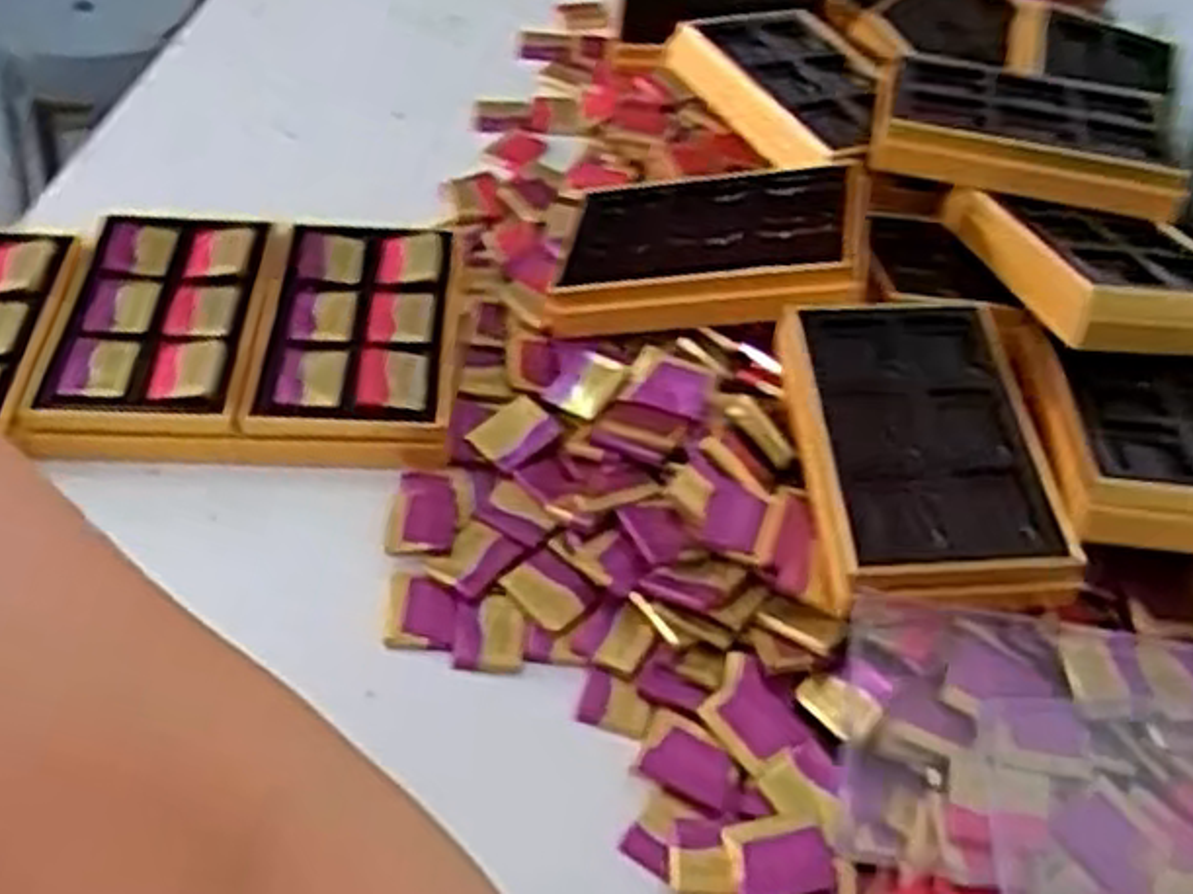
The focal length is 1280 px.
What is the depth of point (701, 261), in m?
0.69
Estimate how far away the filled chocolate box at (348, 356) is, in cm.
70.1
